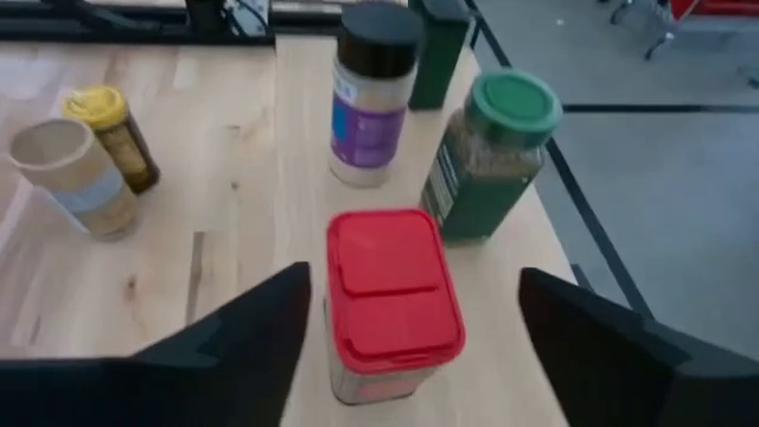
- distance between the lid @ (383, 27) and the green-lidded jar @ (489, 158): 8 centimeters
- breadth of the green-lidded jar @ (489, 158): 5 centimeters
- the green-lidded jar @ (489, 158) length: 11 centimeters
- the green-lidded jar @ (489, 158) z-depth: 19 centimeters
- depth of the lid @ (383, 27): 19 centimeters
